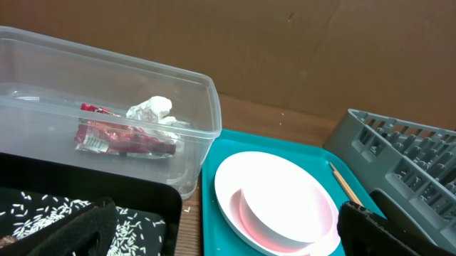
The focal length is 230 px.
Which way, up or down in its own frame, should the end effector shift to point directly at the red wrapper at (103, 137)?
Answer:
Go down.
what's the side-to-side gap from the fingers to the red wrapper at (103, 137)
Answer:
12.7 centimetres left, roughly.
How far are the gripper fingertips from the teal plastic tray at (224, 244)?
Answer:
It measures 19.7 centimetres.
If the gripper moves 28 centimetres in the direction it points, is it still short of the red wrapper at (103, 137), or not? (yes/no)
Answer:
No.
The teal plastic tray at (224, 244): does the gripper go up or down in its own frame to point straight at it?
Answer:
It's down.
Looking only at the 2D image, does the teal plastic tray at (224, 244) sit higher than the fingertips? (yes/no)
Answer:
No.
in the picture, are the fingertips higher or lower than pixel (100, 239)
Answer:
In the picture, the fingertips appear higher than pixel (100, 239).
